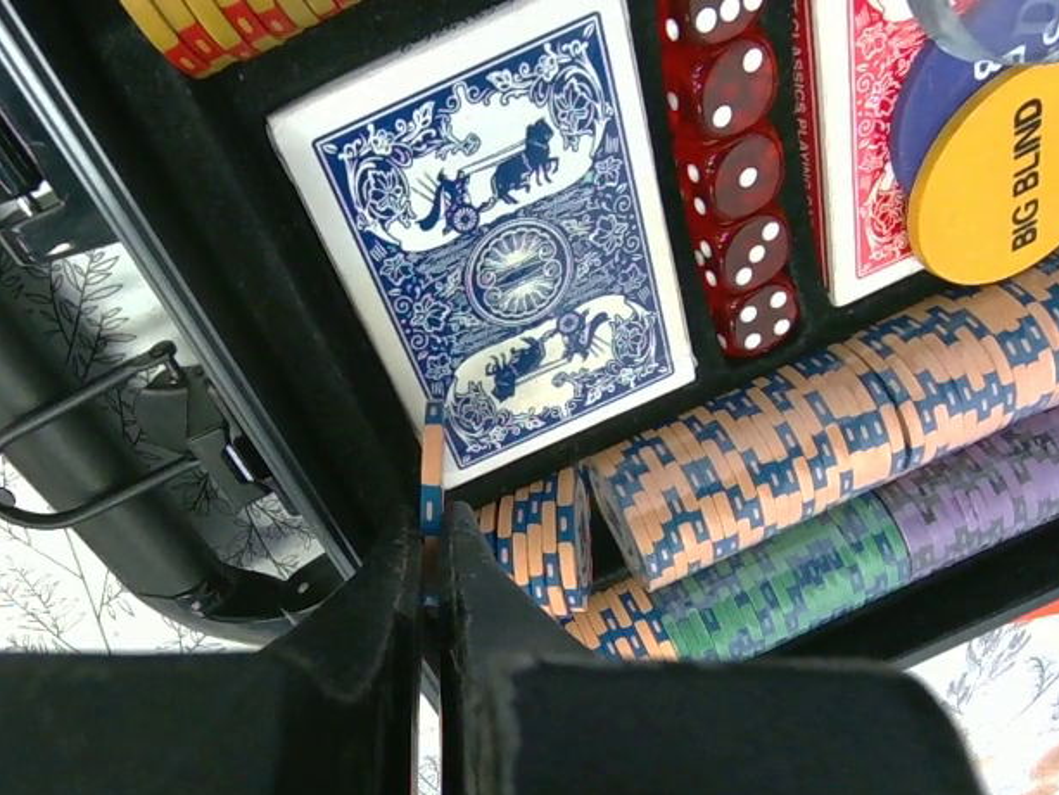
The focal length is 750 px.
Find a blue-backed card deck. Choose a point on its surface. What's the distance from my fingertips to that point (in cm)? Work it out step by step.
Where the fingertips would meet: at (429, 515), depth ≈ 14.9 cm
Blue-backed card deck: at (470, 163), depth ≈ 13.6 cm
Forward = object depth - fingertip depth = 13.6 - 14.9 = -1.3 cm
Right of the fingertips ≈ 0.8 cm
Down from the fingertips ≈ -6.5 cm
Straight-line distance = √(forward² + right² + down²) = √((-1.3)² + 0.8² + (-6.5)²) = 6.7 cm
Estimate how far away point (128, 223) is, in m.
0.104
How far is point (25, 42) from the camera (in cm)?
9.1
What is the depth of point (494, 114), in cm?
13.2
